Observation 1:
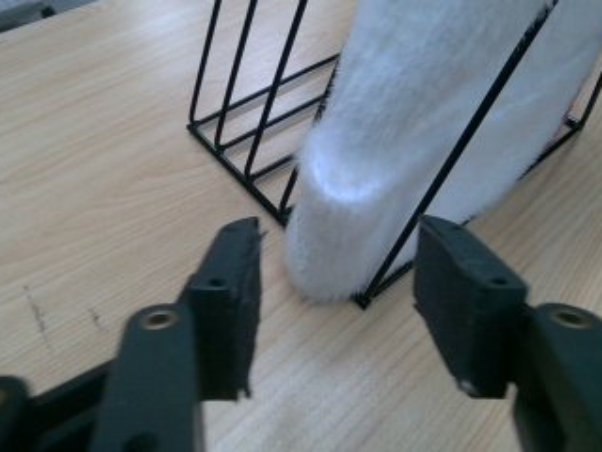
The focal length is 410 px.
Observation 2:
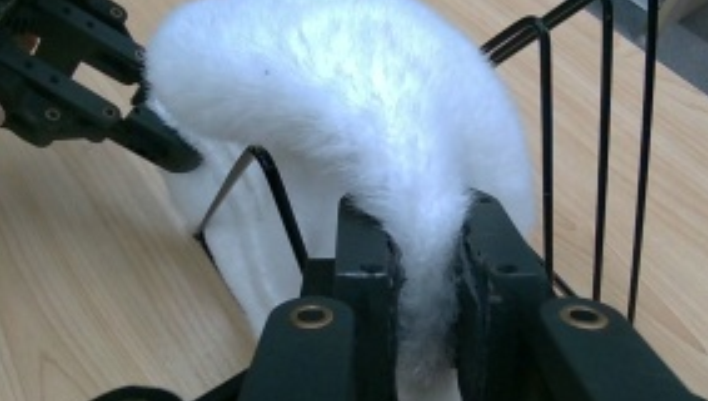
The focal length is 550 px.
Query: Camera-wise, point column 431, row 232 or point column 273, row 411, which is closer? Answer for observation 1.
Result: point column 431, row 232
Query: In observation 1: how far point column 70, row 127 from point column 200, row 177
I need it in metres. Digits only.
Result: 0.104
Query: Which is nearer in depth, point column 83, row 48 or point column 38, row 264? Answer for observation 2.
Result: point column 83, row 48
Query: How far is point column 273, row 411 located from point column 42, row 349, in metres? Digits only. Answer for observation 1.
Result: 0.106
